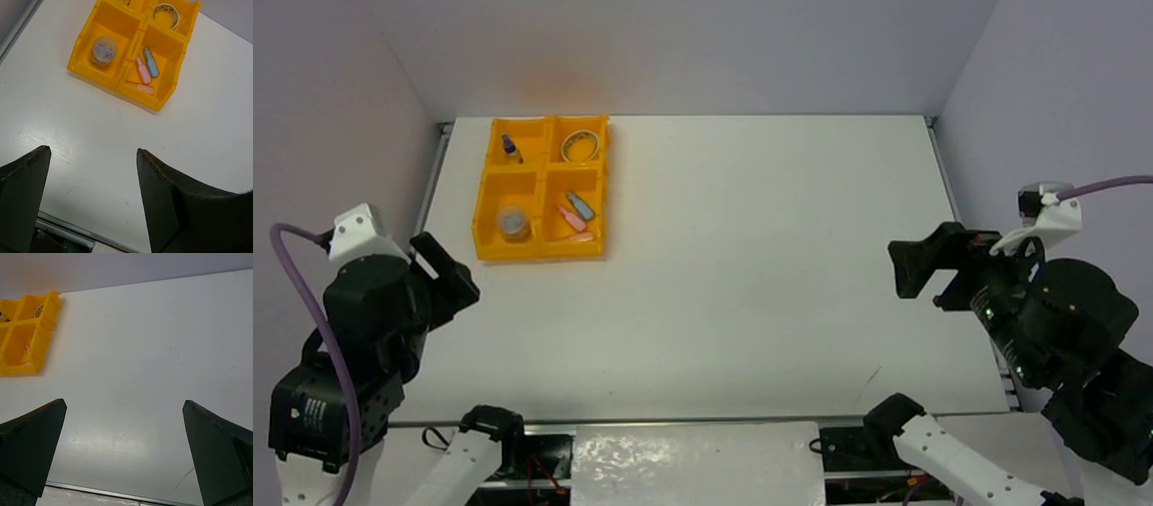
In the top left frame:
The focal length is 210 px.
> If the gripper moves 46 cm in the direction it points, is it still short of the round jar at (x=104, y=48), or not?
no
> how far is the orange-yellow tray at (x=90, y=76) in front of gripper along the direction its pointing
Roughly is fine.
Something like 31 cm.
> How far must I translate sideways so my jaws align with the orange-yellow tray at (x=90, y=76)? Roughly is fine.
I'd say 2 cm to the left.
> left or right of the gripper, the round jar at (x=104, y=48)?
Right for the round jar at (x=104, y=48).
